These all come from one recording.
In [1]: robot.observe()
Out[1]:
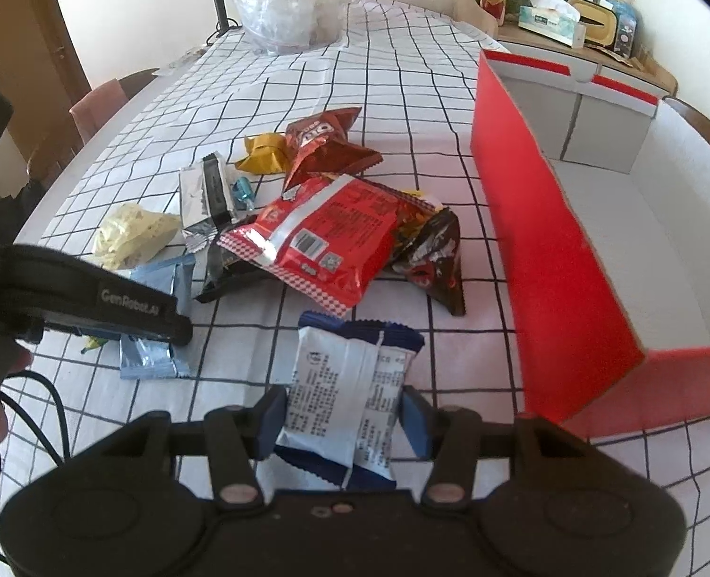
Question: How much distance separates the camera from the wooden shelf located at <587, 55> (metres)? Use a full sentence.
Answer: The wooden shelf located at <587, 55> sits 0.572 meters from the camera.

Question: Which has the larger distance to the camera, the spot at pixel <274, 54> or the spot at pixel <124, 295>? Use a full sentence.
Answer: Comparing the spot at pixel <124, 295> and the spot at pixel <274, 54>, the more distant object is the spot at pixel <274, 54>.

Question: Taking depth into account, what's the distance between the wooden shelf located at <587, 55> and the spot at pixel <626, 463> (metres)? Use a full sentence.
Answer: From the wooden shelf located at <587, 55> to the spot at pixel <626, 463> it is 0.904 meters.

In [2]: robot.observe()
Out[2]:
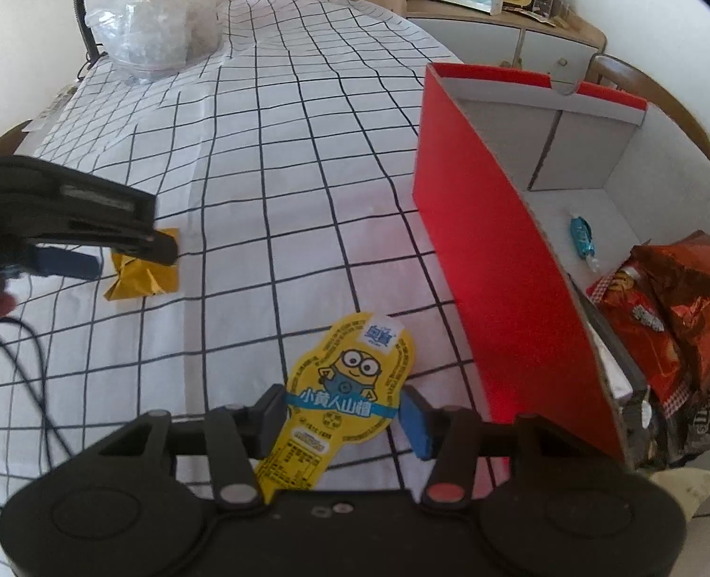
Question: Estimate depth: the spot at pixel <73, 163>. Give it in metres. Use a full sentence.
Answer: The spot at pixel <73, 163> has a depth from the camera of 0.316 meters.

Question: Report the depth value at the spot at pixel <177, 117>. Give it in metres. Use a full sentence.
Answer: The distance between the lens and the spot at pixel <177, 117> is 0.319 meters.

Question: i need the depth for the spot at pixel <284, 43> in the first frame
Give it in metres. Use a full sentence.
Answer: The camera sees the spot at pixel <284, 43> in the first frame at a depth of 0.555 meters.

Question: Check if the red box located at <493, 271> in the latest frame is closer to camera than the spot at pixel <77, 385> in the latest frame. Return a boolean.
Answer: true

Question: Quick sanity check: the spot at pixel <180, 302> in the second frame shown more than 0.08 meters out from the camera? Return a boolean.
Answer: true

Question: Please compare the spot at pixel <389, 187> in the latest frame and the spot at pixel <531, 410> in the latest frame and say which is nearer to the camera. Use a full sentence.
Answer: Comparing the spot at pixel <389, 187> in the latest frame with the spot at pixel <531, 410> in the latest frame, the nearer to the camera is the spot at pixel <531, 410> in the latest frame.

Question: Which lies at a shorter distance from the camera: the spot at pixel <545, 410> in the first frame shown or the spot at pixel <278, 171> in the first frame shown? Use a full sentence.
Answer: When the spot at pixel <545, 410> in the first frame shown and the spot at pixel <278, 171> in the first frame shown are compared by distance to the camera, the closer is the spot at pixel <545, 410> in the first frame shown.

